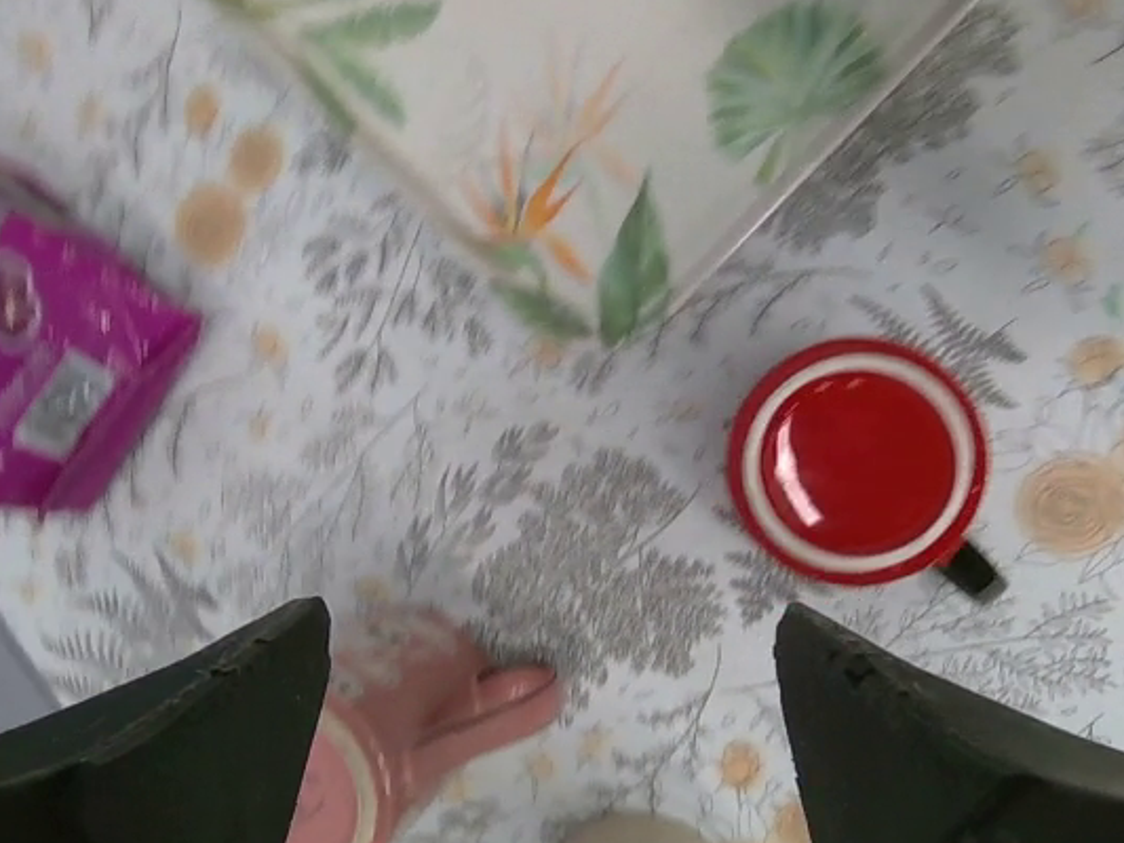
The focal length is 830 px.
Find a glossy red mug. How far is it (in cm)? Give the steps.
Position in the image: (857, 447)
Opposite edges: (730, 469), (987, 469)
Size in pixels = 987 - 730 = 257 px
Actual size ≈ 7.9 cm
Depth = focal length × actual size / size in pixels = 830 × 7.9 / 257 = 25.5 cm
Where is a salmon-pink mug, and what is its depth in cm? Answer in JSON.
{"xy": [420, 704], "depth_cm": 32.0}
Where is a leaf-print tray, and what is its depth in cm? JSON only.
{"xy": [599, 140], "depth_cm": 35.1}
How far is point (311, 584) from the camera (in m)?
0.412
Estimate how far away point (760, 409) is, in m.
0.269
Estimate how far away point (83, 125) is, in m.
0.419
